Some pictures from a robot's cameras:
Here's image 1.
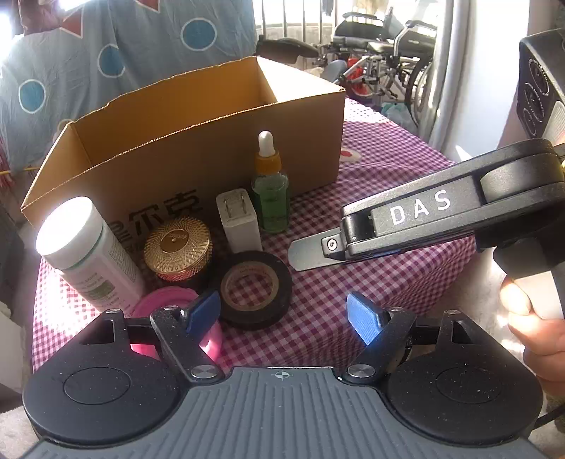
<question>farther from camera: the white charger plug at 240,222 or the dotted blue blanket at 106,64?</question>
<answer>dotted blue blanket</answer>
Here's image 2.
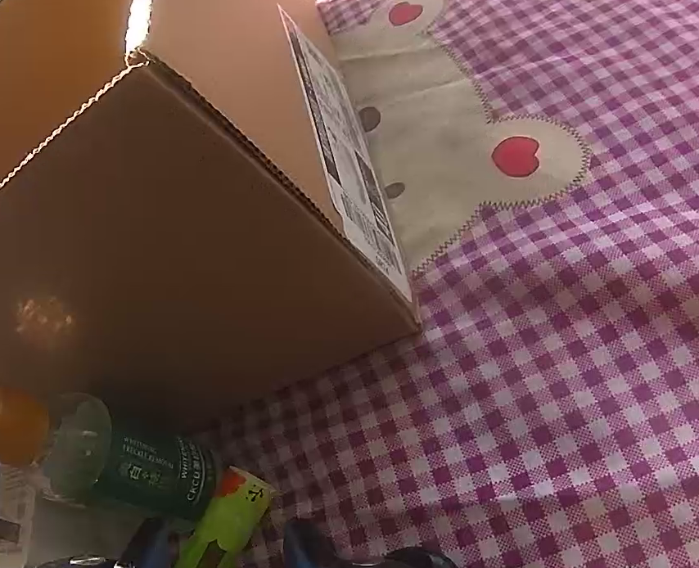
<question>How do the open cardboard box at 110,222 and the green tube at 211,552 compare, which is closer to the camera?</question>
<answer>open cardboard box</answer>
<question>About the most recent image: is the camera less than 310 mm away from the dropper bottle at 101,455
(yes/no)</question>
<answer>yes</answer>
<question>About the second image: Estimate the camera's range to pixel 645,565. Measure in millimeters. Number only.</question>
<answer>112</answer>
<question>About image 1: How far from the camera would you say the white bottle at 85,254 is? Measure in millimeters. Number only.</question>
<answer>124</answer>
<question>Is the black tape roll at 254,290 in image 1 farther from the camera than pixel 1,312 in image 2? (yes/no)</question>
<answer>yes</answer>
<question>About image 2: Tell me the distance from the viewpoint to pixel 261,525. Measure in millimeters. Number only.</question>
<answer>165</answer>
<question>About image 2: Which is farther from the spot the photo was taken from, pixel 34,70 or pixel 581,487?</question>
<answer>pixel 34,70</answer>
